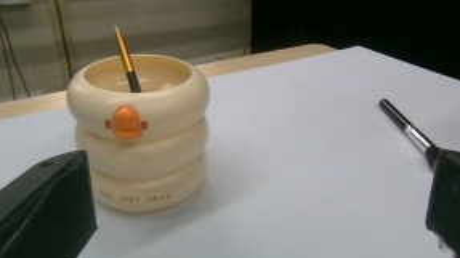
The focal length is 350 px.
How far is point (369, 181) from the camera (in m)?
0.32
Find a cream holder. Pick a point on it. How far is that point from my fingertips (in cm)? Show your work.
Where the fingertips would meet: pixel (254, 162), depth ≈ 11.4 cm
Cream holder: pixel (140, 129), depth ≈ 22.1 cm
Ahead = object depth − fingertip depth = 22.1 − 11.4 = 10.7 cm
Right of the fingertips ≈ -6.3 cm
Down from the fingertips ≈ -1.4 cm
Distance = √(ahead² + right² + down²) = √(10.7² + (-6.3)² + (-1.4)²) = 12.5 cm
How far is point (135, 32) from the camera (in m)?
1.56
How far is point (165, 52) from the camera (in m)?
1.71
